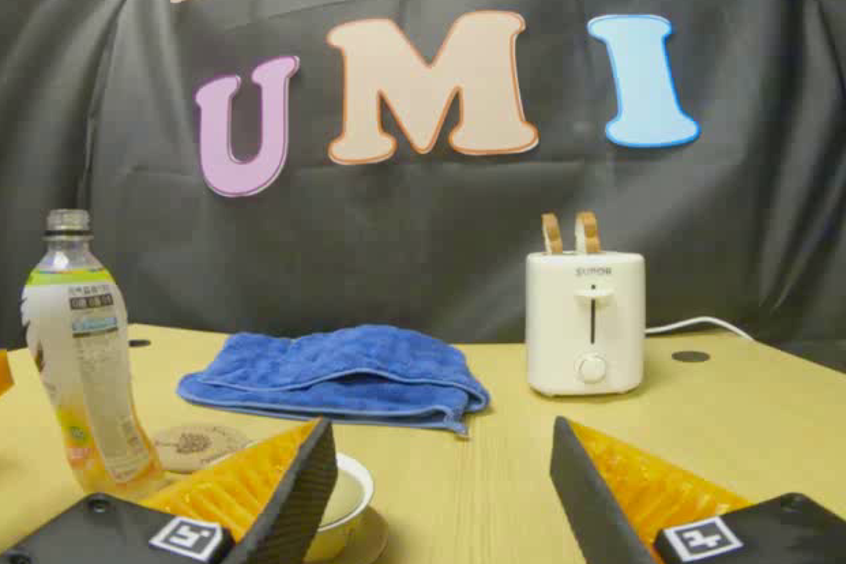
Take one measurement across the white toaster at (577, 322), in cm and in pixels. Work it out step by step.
Physical size: about 12.5 cm
Edge pixels: (526, 322), (645, 322)
Size in the image = 645 - 526 = 119 px
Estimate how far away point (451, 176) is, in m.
0.768
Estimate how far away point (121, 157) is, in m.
0.891
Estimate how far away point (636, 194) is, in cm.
68.4
